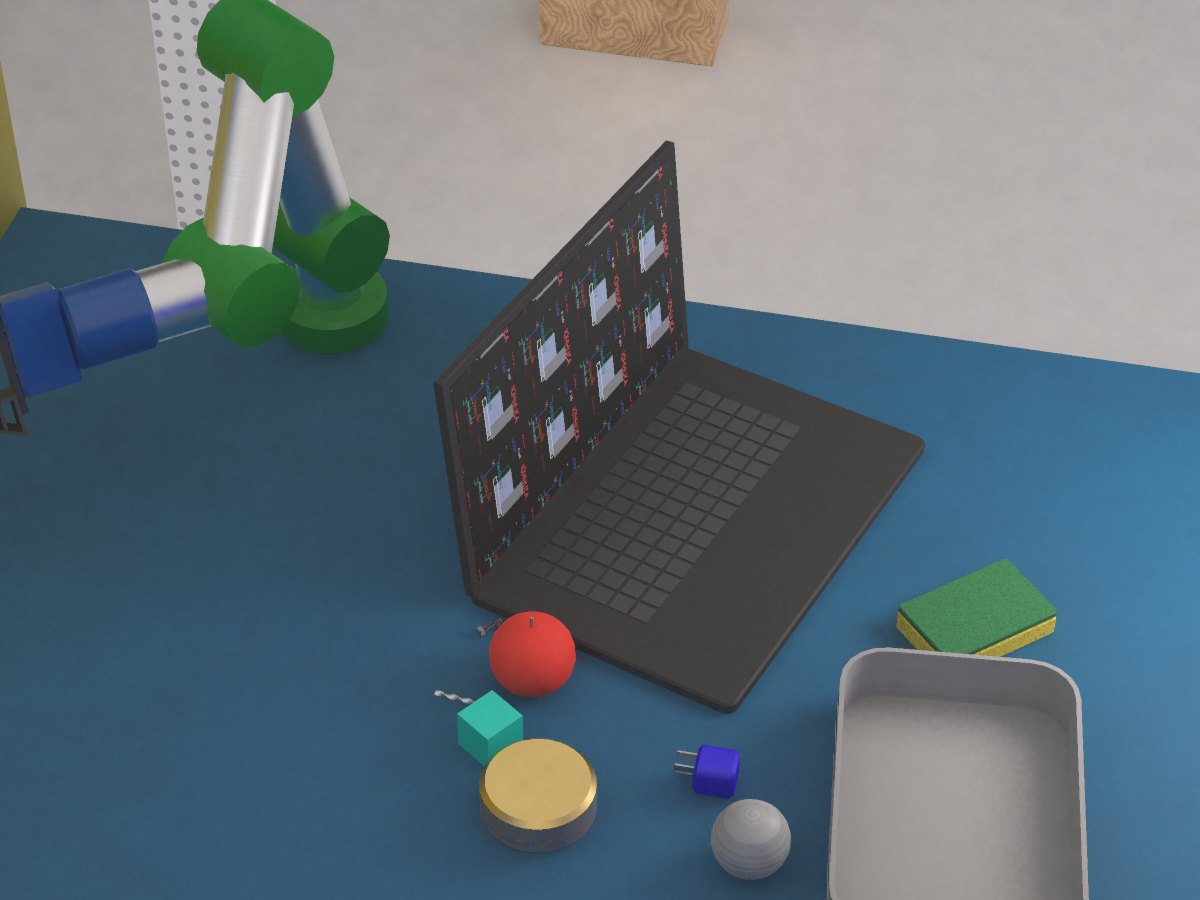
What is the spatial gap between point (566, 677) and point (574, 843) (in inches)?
5.51

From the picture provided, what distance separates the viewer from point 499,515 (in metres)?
2.02

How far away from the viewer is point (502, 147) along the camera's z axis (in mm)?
3570

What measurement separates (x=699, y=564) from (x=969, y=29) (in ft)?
6.35

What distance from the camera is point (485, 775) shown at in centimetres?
186.2

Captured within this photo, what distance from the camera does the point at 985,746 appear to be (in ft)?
6.32

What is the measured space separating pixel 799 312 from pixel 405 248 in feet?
1.74

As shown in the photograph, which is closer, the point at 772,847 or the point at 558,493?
the point at 772,847

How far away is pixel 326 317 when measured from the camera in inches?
88.06

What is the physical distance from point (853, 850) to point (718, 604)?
0.826 ft

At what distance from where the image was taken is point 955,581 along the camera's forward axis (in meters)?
2.02

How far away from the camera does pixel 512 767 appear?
186.7 cm

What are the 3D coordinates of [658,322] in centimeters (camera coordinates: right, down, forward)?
(4.9, -10.8, 217.9)

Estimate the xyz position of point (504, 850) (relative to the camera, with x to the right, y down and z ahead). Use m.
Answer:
(-0.069, 0.289, 1.856)

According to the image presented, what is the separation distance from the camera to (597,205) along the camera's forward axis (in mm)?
3475

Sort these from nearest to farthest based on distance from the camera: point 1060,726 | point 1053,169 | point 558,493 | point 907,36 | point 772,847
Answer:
point 772,847
point 1060,726
point 558,493
point 1053,169
point 907,36
